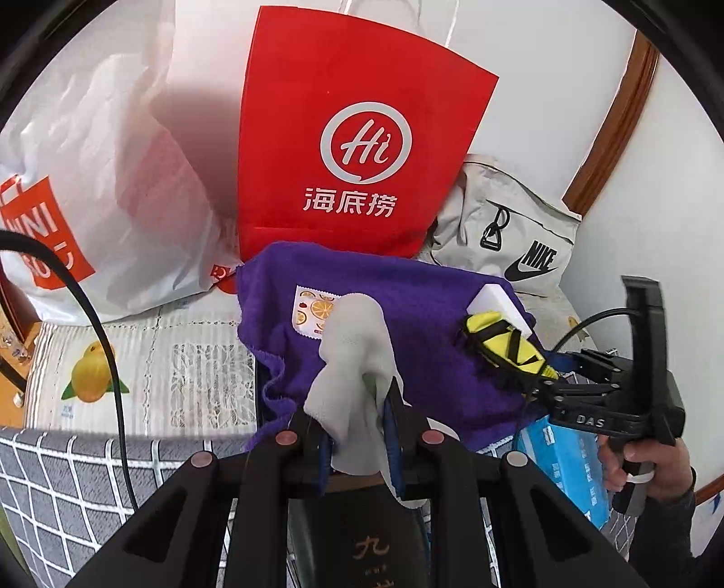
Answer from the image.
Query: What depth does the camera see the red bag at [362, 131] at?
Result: 20.4 cm
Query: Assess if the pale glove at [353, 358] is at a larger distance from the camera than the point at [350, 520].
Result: No
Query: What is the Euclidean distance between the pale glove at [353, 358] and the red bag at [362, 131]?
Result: 20.6 cm
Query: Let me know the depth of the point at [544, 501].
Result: 4.7 cm
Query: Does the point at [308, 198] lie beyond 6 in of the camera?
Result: Yes
